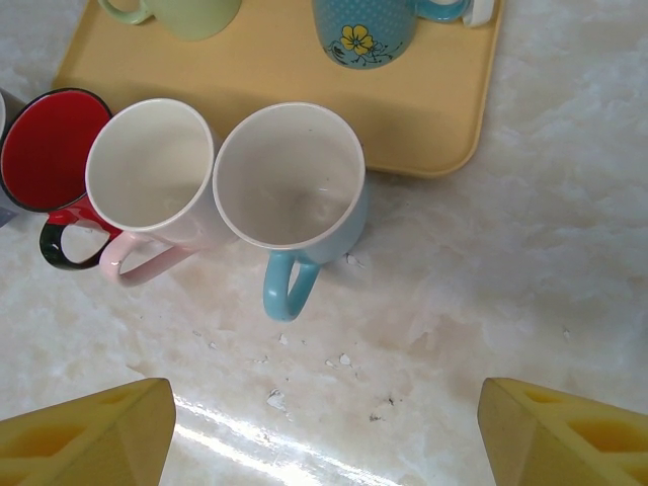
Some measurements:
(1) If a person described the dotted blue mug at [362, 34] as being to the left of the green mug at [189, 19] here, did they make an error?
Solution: Yes.
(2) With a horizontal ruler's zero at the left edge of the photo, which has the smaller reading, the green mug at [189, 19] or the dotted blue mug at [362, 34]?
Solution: The green mug.
